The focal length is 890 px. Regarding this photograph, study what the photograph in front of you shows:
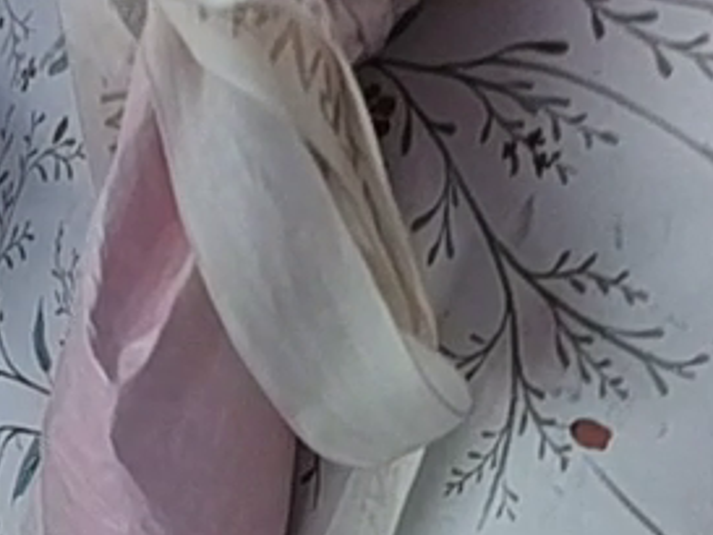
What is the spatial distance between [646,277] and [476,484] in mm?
52

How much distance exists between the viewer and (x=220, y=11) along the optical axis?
0.404ft

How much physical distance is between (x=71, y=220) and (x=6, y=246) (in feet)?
0.184

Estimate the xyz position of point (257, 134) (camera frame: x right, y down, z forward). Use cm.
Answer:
(-1.5, -1.9, 12.8)

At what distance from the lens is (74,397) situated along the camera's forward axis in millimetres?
156

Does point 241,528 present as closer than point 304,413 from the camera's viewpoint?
No

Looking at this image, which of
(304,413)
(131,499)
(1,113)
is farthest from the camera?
(1,113)

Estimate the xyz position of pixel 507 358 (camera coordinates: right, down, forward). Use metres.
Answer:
(0.029, 0.017, 0.168)

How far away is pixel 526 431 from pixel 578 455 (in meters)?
0.012

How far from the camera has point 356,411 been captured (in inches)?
5.34

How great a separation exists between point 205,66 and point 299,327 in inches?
1.62

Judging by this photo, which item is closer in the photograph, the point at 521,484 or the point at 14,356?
the point at 521,484

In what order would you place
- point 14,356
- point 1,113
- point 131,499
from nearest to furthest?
point 131,499
point 14,356
point 1,113

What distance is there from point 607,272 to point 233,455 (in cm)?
7.7

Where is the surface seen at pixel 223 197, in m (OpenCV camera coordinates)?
(-0.020, -0.010, 0.131)

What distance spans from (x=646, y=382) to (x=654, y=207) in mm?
31

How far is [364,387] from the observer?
0.440ft

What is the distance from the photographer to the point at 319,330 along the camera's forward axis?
132mm

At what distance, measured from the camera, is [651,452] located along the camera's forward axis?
14.4cm

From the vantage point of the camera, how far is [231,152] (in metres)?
0.130

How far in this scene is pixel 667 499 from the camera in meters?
0.140

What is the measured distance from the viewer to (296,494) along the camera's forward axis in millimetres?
204
